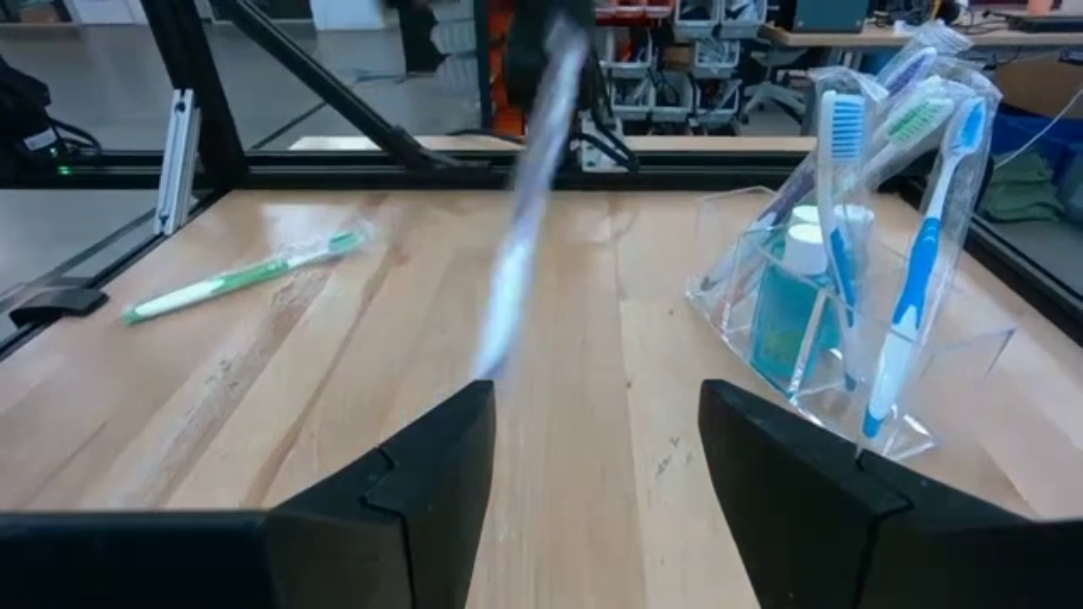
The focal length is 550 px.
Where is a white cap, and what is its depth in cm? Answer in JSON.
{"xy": [802, 256], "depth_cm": 29.5}
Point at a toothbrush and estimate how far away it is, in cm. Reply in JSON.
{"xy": [344, 242], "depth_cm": 48.3}
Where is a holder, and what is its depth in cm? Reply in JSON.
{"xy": [972, 330], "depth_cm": 37.6}
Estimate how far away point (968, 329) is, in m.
0.377
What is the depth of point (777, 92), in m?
3.432
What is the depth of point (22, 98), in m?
0.575
